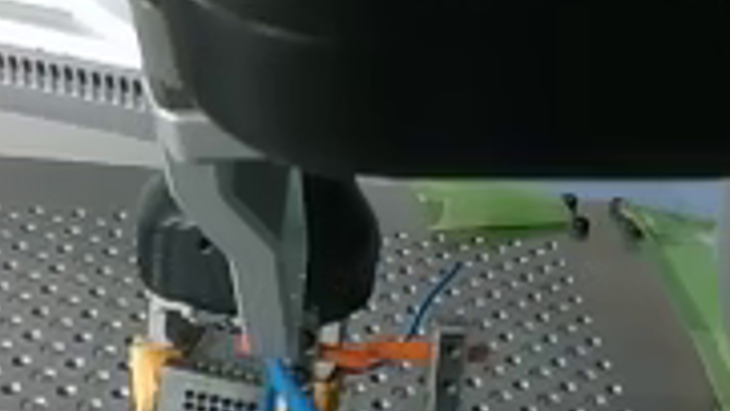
the surface at column 570, row 251 range from camera	25 inches
the surface at column 429, row 223 depth (from camera)	25 inches
the surface at column 699, row 332 to the surface at column 570, row 251 dist	4 inches
the surface at column 38, row 171 depth	26 inches
straight-line distance the surface at column 10, row 191 to the surface at column 429, row 223	8 inches
the surface at column 453, row 223 depth value	25 inches
sensor-to-surface at column 10, row 191 distance	25 inches
